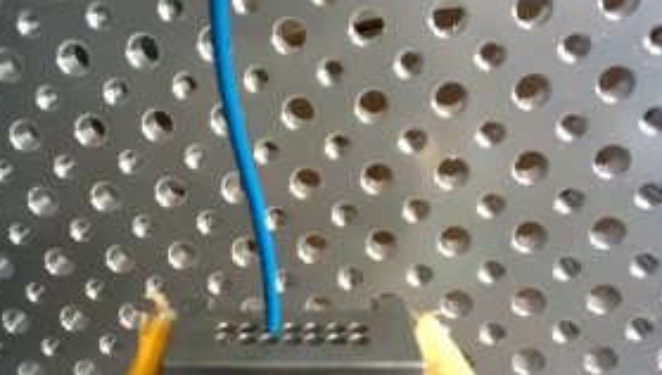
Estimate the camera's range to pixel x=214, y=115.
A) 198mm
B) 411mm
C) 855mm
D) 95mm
A
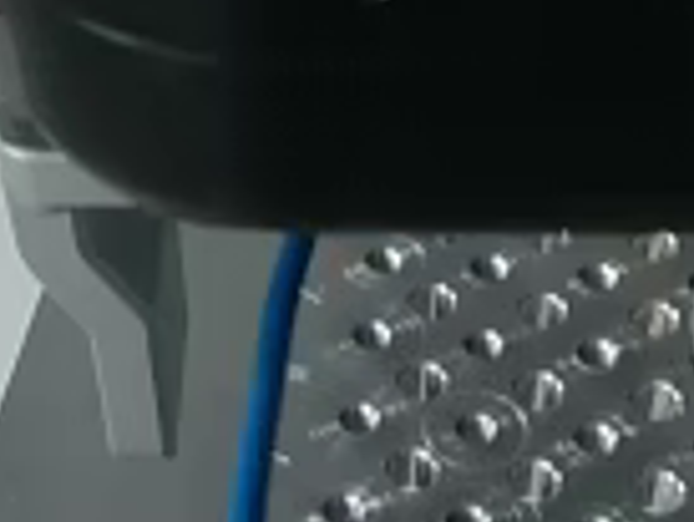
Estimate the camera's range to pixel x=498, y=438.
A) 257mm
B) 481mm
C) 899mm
A
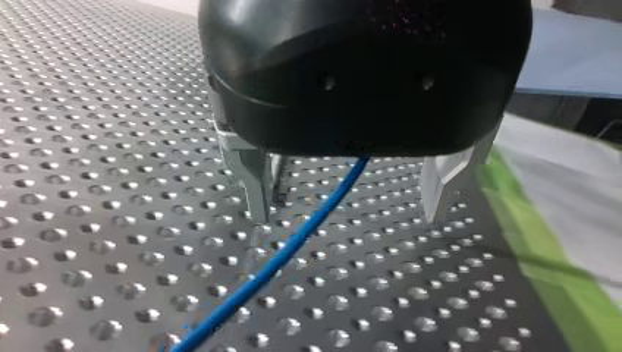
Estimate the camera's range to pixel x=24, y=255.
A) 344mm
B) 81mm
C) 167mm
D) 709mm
C
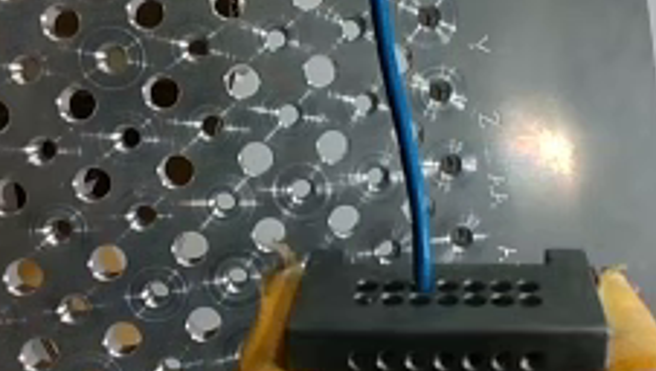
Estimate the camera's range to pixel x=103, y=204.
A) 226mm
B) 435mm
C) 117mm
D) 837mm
A
